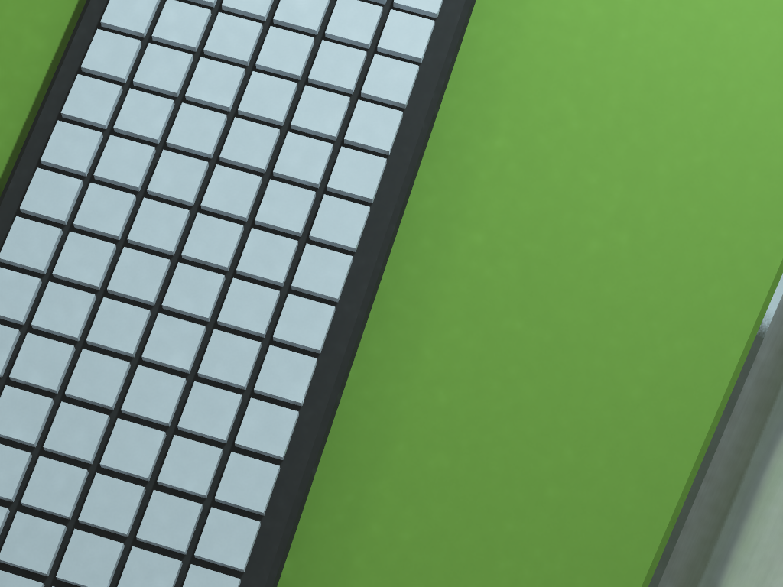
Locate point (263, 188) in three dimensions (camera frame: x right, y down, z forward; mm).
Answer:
(-43, -35, 635)

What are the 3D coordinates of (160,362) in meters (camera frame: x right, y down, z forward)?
(-0.074, 0.022, 0.607)

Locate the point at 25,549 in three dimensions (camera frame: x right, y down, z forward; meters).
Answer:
(-0.112, 0.079, 0.580)

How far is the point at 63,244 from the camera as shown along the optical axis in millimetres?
626

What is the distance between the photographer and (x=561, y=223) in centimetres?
64.6

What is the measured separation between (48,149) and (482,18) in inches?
6.39

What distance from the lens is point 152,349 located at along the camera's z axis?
0.61 m

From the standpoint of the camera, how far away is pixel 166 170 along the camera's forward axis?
24.97 inches

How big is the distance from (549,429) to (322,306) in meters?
0.08

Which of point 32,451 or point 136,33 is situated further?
point 136,33

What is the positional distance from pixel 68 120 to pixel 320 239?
0.322 feet

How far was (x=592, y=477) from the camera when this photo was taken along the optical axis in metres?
0.61

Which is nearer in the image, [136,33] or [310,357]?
[310,357]

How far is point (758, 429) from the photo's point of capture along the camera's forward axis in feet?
2.74

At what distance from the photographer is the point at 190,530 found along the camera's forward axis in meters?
0.58

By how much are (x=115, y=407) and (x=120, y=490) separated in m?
0.03

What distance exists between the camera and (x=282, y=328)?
2.005ft

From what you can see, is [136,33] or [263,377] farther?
[136,33]

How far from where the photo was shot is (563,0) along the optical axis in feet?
2.24

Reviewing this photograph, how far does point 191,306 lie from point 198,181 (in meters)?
0.05

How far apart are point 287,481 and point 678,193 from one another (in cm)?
17.1
